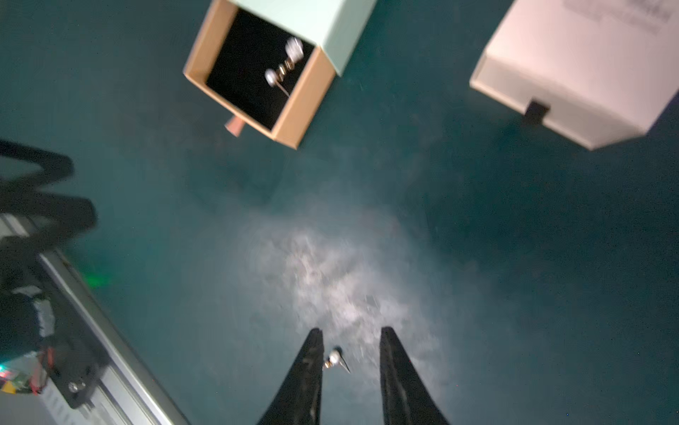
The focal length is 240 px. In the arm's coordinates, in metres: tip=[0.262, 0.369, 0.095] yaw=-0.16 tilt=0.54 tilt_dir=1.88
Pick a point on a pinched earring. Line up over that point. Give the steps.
Pinched earring: at (274, 77)
Spot straight below the gripper: (378, 285)
Offset right in the image: about -0.077 m
Offset up in the image: about 0.146 m
Image right, in the arm's axes = (cos(yaw), sin(yaw)) = (cos(-0.16), sin(-0.16)) = (0.987, -0.159)
Image up, in the arm's axes = (-sin(yaw), cos(yaw)) = (0.159, 0.987)
Move = offset right * image right + offset up * image up = -0.077 * (0.987, -0.159) + 0.146 * (0.159, 0.987) = (-0.053, 0.156) m
Goal = tip + move = (0.262, 0.369) + (-0.053, 0.156) = (0.209, 0.525) m
Length of the move = sqrt((-0.053)^2 + 0.156^2) = 0.165 m
Lined up before the move (within 0.02 m)? 0.165 >= 0.02, so no
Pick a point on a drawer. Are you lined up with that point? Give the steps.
Drawer: at (239, 46)
Spot straight below the gripper: (378, 285)
Offset right in the image: about -0.109 m
Offset up in the image: about 0.173 m
Image right, in the arm's axes = (cos(yaw), sin(yaw)) = (cos(-0.16), sin(-0.16)) = (0.987, -0.159)
Image up, in the arm's axes = (-sin(yaw), cos(yaw)) = (0.159, 0.987)
Move = offset right * image right + offset up * image up = -0.109 * (0.987, -0.159) + 0.173 * (0.159, 0.987) = (-0.080, 0.188) m
Goal = tip + move = (0.262, 0.369) + (-0.080, 0.188) = (0.182, 0.557) m
Length of the move = sqrt((-0.080)^2 + 0.188^2) = 0.204 m
Lined up (within 0.02 m)? 0.204 >= 0.02, so no
